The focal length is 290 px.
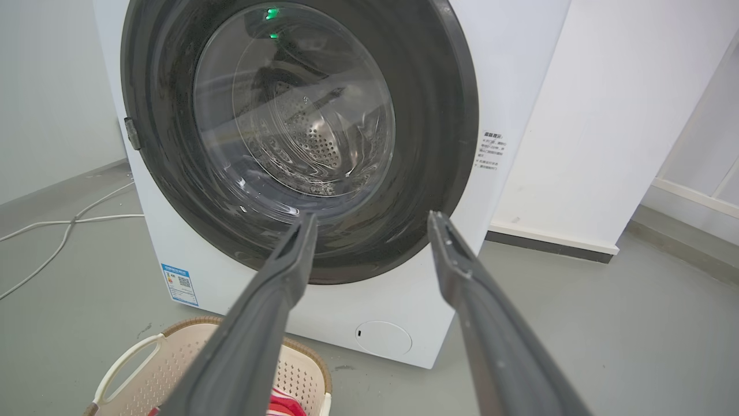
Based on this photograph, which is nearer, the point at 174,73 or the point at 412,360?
the point at 174,73

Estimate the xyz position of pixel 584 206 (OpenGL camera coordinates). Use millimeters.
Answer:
(740, -7, -965)

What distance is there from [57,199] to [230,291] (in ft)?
3.24

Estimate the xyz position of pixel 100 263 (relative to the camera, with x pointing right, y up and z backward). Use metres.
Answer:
(-0.779, -0.171, -0.807)

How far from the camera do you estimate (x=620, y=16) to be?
0.71 m

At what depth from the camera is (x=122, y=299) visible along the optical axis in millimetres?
705

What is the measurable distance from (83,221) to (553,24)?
1.38 m

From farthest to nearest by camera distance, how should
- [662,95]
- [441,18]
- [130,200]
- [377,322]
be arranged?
[130,200]
[662,95]
[377,322]
[441,18]

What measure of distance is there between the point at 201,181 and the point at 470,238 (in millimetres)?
435

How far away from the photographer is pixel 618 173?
89.4 cm

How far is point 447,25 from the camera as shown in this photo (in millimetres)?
279

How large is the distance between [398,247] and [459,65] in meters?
0.25

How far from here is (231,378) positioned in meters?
0.06

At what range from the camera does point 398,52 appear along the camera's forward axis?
320 mm

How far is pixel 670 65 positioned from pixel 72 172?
198.6 centimetres

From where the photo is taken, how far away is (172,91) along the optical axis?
406 millimetres

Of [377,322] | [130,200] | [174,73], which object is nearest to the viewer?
[174,73]

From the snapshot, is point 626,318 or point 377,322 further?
point 626,318

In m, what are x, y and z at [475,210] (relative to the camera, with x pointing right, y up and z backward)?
(0.153, -0.008, -0.409)

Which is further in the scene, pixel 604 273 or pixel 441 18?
pixel 604 273

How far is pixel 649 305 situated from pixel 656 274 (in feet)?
0.77

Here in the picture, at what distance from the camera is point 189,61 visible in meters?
0.39

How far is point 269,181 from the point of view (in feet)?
1.64
